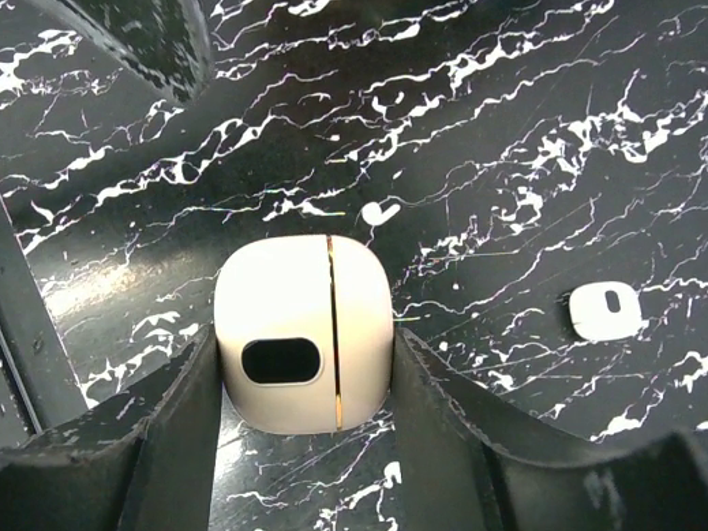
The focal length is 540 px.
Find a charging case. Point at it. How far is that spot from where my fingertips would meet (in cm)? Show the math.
Where the fingertips would meet: at (307, 334), depth ≈ 14.9 cm
Charging case: at (303, 310), depth ≈ 12.4 cm
Ahead = object depth − fingertip depth = 12.4 − 14.9 = -2.5 cm
Right of the fingertips ≈ -0.1 cm
Down from the fingertips ≈ -0.9 cm
Distance = √(ahead² + right² + down²) = √((-2.5)² + (-0.1)² + (-0.9)²) = 2.7 cm
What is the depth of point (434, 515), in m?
0.089
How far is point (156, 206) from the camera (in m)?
0.415
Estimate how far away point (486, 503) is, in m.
0.061
